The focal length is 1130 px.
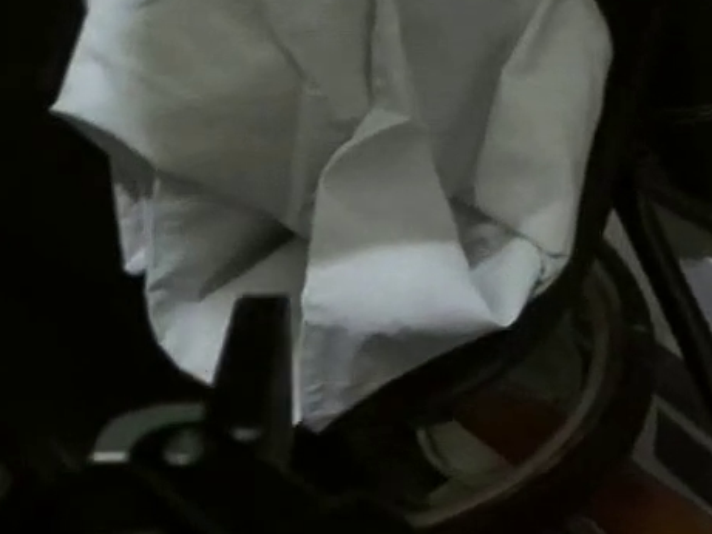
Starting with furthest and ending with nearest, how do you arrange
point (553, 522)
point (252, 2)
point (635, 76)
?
point (553, 522)
point (635, 76)
point (252, 2)

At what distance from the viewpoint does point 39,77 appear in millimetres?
487

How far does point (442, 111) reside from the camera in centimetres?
50.9

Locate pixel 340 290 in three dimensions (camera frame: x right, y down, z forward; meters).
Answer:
(-0.006, 0.009, 0.458)

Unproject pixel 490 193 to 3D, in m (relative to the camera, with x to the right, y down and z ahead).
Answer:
(0.060, -0.033, 0.506)

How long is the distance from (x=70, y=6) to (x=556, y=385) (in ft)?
2.709

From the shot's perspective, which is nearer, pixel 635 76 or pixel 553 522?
pixel 635 76

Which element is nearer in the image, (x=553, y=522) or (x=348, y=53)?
(x=348, y=53)

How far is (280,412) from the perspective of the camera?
5.56 inches

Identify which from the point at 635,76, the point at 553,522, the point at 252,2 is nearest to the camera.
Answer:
the point at 252,2

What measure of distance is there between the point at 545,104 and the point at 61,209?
225 mm

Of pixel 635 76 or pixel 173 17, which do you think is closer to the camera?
pixel 173 17

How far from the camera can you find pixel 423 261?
461 mm

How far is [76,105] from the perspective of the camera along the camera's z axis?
47.6 cm

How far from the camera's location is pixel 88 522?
114 mm

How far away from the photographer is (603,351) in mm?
1153

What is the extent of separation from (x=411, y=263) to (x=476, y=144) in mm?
91

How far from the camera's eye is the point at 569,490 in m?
1.082

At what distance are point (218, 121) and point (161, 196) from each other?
45 millimetres

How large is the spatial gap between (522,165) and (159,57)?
16.4cm

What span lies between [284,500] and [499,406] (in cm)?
110.5

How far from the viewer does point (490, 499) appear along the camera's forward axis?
3.489ft

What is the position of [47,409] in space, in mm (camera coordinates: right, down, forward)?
(-146, 67, 548)
